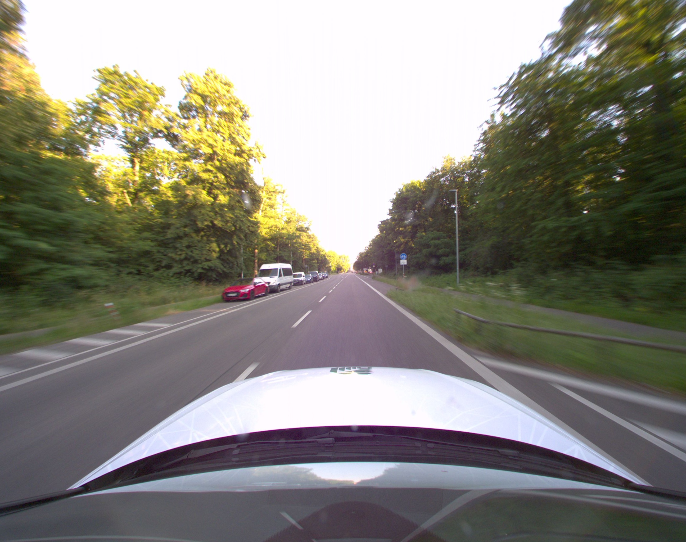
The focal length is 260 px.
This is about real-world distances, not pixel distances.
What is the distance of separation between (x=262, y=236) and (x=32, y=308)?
2974 cm

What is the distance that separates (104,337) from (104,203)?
18.3m

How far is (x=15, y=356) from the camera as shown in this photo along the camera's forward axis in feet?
17.8

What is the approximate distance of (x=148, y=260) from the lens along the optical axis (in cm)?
2100

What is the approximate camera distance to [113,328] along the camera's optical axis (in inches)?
333

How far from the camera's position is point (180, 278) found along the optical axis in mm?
19815

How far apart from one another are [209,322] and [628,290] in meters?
14.5

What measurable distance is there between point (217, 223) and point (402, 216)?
2641cm

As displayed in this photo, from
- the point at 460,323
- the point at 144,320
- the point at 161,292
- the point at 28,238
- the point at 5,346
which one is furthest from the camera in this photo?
the point at 161,292

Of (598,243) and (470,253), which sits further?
(470,253)

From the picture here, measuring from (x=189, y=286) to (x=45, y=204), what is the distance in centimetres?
878

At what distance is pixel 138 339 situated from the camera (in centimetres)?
646

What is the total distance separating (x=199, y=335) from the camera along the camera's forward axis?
21.5ft

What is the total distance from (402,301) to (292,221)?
169 ft

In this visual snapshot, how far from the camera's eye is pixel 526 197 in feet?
47.4

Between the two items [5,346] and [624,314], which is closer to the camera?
[5,346]

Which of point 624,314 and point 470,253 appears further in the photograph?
point 470,253

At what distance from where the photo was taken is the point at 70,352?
5.64m

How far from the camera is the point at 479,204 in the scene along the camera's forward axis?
54.3ft

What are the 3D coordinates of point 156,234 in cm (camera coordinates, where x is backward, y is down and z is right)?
(-2212, -294, -1649)

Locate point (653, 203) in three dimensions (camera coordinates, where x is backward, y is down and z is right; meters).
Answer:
(-9.79, -2.47, 11.67)

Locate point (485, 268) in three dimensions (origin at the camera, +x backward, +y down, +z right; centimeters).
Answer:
(-2366, -6, 1272)

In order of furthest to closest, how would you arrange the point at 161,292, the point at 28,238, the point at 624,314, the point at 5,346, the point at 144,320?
the point at 161,292 → the point at 28,238 → the point at 144,320 → the point at 624,314 → the point at 5,346
